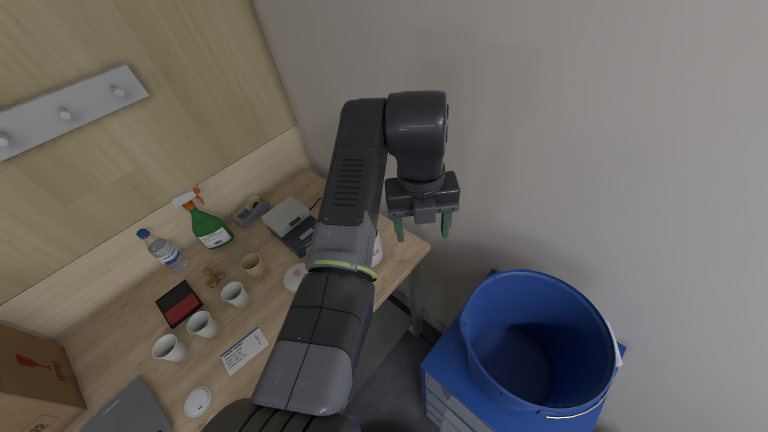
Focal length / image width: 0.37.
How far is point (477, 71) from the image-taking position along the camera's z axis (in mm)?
605

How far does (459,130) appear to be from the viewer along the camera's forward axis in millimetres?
731

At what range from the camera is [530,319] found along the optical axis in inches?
31.38

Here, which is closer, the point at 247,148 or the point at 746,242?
the point at 746,242

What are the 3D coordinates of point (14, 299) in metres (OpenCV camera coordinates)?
(-1.075, 0.243, 0.877)

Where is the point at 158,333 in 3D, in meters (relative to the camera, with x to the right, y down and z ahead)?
(-0.730, 0.380, 0.976)

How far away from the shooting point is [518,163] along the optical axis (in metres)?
0.68

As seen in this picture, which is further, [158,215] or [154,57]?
[158,215]

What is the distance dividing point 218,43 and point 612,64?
1.06 metres

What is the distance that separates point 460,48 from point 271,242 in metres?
0.93

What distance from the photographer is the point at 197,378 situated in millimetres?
871

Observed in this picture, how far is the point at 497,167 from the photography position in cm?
72.3

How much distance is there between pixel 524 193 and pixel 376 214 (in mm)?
503

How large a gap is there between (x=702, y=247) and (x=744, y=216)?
0.09 m

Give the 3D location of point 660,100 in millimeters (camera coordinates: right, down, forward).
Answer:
(404, -169, 441)

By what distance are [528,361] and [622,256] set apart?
361 millimetres

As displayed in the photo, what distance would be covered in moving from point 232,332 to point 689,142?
1.16 meters

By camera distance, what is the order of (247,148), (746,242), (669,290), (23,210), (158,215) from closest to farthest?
(746,242)
(669,290)
(23,210)
(158,215)
(247,148)

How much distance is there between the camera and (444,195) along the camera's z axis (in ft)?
1.46

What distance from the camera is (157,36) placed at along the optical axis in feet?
2.78

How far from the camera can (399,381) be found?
1597 millimetres

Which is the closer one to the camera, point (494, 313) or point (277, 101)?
point (494, 313)

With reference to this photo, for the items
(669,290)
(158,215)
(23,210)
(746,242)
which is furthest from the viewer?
(158,215)
